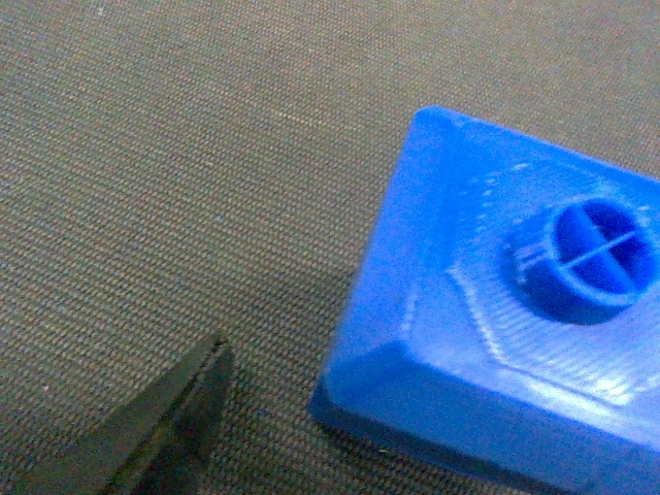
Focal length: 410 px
How far apart, point to point, are the surface at x=493, y=120 and the surface at x=298, y=58?
(A) 35mm
(B) 74mm
(C) 16mm
(B)

Which one is more in the foreground, the surface at x=113, y=109 or the surface at x=269, y=314?
(A) the surface at x=113, y=109
(B) the surface at x=269, y=314
(B)

Quick check: how far is the surface at x=155, y=271 from the surface at x=269, y=314?
(A) 18mm
(B) 57mm
(C) 32mm
(C)

I want to know how far the surface at x=493, y=120 is from the camera.
(A) 148mm
(B) 79mm
(A)

Find the real distance, not the image one, between the surface at x=113, y=109 and the surface at x=349, y=391.
(A) 120mm
(B) 63mm
(A)

what is distance of the surface at x=349, y=391 to the camera
(A) 67mm
(B) 123mm
(A)

Give me the depth of the surface at x=318, y=206.
(A) 362mm
(B) 213mm
(C) 614mm
(D) 126mm
(D)

Please report the distance between the lens and the surface at x=298, y=58.
(A) 150mm
(B) 79mm
(A)

